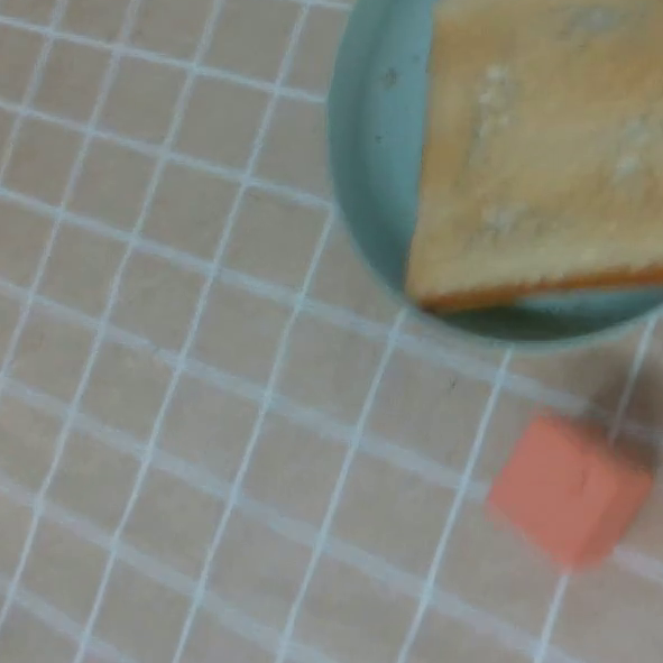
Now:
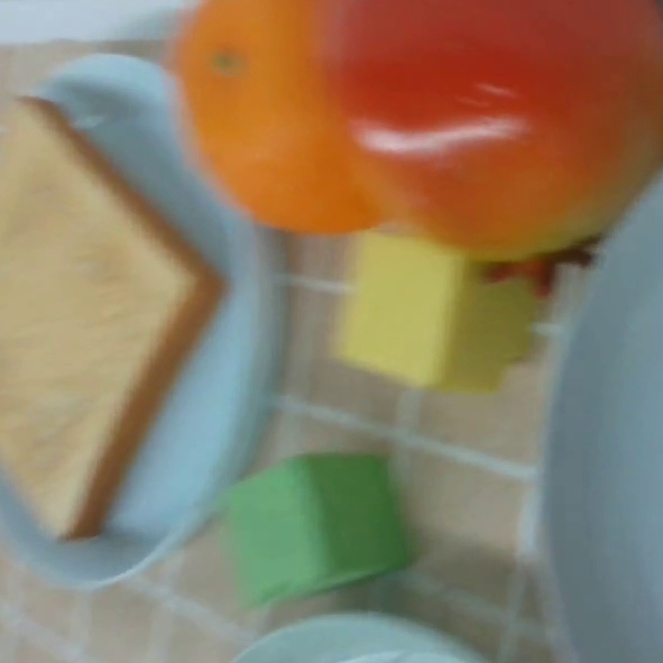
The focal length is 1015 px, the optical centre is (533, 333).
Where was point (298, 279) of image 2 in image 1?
out of view
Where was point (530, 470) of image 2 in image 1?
out of view
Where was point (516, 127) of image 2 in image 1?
out of view
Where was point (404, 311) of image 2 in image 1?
out of view
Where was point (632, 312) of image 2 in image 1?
out of view
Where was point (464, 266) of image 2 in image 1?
out of view
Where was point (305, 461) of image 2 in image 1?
out of view
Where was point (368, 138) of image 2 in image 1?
out of view
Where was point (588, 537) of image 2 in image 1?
out of view
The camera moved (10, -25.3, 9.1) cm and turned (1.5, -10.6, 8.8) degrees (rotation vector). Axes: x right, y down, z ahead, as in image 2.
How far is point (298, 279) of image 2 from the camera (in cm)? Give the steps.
Same point in image 1: out of view, so can't triangulate
Depth by eye: about 33.6 cm
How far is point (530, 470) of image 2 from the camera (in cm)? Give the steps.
Same point in image 1: out of view, so can't triangulate
Depth by eye: about 27.7 cm
